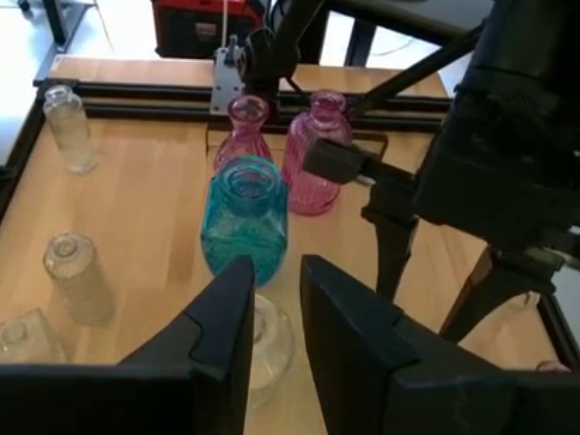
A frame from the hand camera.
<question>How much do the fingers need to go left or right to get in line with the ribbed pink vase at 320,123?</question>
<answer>6.7 centimeters right</answer>
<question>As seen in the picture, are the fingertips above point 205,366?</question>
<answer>yes</answer>
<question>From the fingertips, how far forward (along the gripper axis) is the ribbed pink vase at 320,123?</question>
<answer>30.7 centimeters</answer>
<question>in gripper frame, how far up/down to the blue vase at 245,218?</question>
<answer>7.7 centimeters down</answer>
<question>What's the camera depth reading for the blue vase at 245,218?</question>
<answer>33.7 centimeters</answer>
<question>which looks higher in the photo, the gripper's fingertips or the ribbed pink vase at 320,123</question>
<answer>the ribbed pink vase at 320,123</answer>
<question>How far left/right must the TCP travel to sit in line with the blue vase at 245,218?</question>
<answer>0.1 centimeters left</answer>
